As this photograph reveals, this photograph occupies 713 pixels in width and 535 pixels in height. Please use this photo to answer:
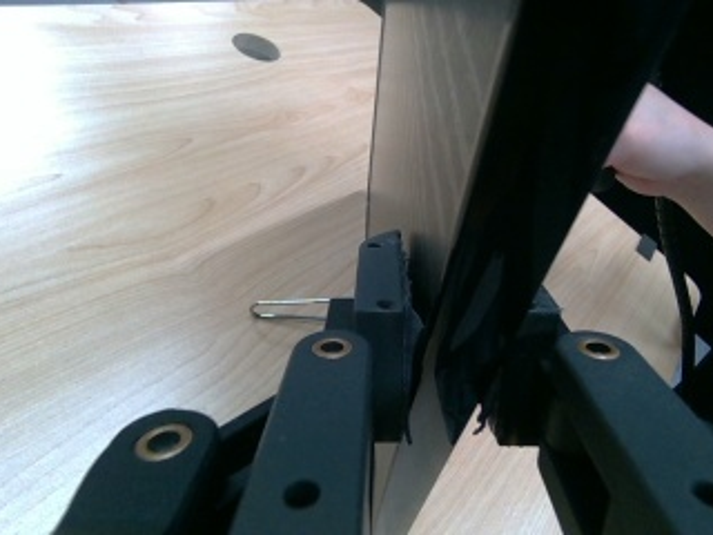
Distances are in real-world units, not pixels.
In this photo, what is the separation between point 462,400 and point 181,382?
8.64 inches

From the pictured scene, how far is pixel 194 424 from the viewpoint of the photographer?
65 millimetres

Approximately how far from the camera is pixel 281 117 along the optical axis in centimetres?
44.7

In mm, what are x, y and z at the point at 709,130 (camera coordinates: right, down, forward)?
(237, -92, 308)

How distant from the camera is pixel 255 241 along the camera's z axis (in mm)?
347

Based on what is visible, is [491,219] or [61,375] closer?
[491,219]

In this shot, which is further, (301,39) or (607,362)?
(301,39)

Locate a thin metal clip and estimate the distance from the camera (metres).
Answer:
(284, 308), 0.320 metres

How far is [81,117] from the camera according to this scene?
0.361 m

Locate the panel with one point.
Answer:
[448, 134]

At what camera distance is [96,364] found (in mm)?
258

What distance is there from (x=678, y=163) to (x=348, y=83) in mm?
341

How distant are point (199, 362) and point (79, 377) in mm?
58

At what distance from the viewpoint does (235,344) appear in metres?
0.293

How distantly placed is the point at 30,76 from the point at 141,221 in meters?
0.154

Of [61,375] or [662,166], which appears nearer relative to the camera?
[61,375]

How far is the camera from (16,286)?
0.269 meters

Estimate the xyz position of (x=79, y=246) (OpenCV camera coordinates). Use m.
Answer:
(-0.164, -0.013, 0.297)

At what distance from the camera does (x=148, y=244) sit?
314 mm
